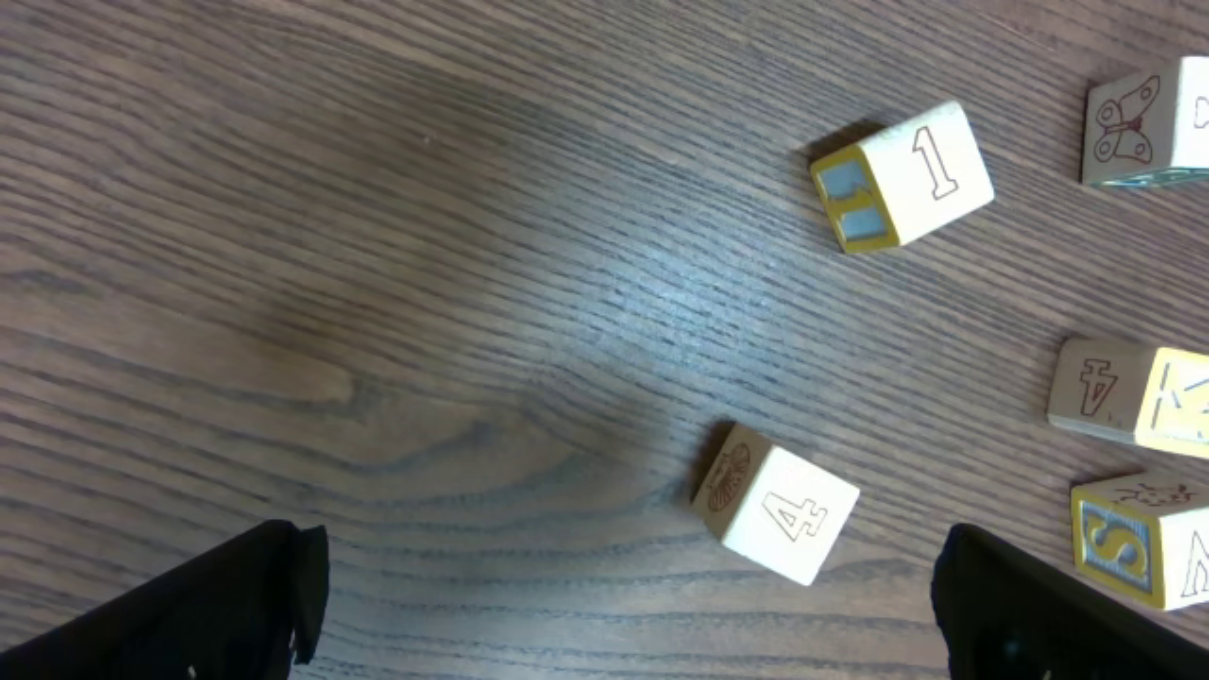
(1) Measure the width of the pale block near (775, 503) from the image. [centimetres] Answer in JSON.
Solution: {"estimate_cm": 3.9}
